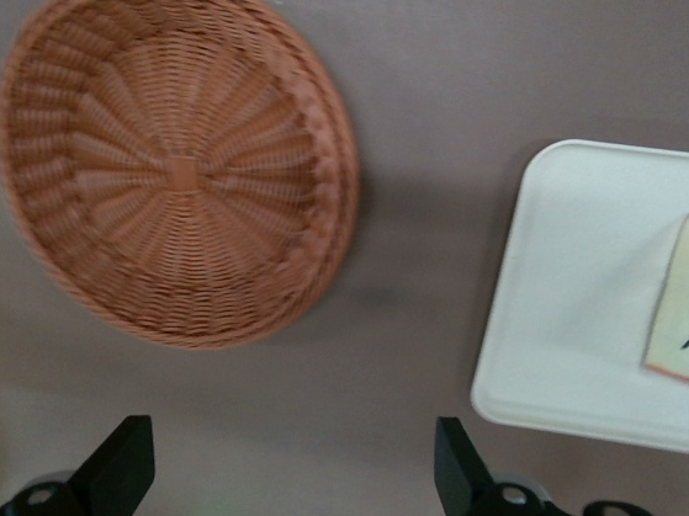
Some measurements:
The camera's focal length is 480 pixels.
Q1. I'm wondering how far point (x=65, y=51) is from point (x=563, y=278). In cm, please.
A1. approx. 44.1 cm

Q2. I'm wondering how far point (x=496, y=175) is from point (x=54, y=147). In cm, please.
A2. approx. 37.0 cm

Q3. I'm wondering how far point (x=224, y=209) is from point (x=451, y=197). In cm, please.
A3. approx. 19.3 cm

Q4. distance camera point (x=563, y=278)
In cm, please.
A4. approx. 41.3 cm

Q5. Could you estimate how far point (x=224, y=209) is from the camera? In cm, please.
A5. approx. 41.2 cm

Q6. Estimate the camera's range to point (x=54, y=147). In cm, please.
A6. approx. 40.0 cm

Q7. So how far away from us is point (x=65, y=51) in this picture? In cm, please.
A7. approx. 36.1 cm

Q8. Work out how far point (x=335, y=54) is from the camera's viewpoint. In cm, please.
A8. approx. 37.5 cm

